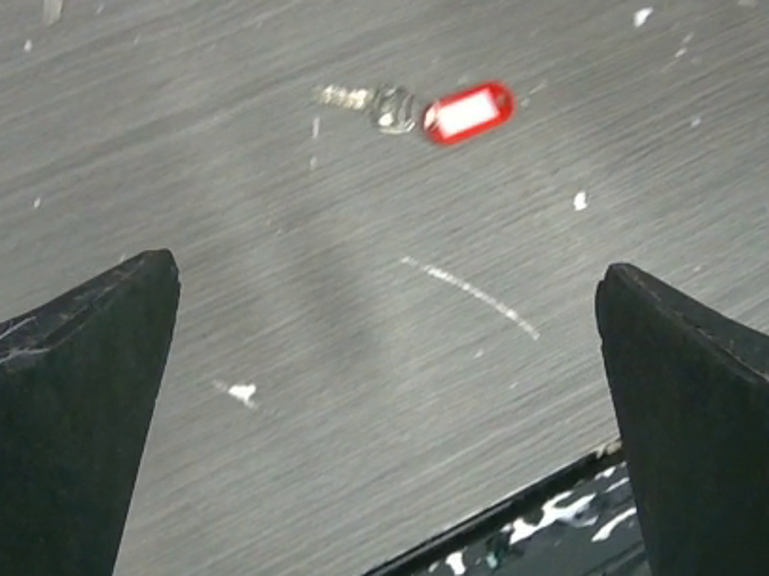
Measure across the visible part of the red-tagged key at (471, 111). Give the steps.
True span ≈ 4.9 cm
Opposite edges: (425, 130), (513, 96)
Span in pixels = √((513 - 425)² + (130 - 96)²) = 94 px
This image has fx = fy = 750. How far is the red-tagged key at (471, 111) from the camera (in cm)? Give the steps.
Distance = focal length · true span / span in pixels = 750 · 4.9 / 94 = 39.1 cm
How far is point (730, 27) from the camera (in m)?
0.403
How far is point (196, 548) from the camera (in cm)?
33.1
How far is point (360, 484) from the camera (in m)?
0.346
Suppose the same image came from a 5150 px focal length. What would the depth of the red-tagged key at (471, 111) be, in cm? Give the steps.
Distance = focal length · true span / span in pixels = 5150 · 4.9 / 94 = 268.5 cm
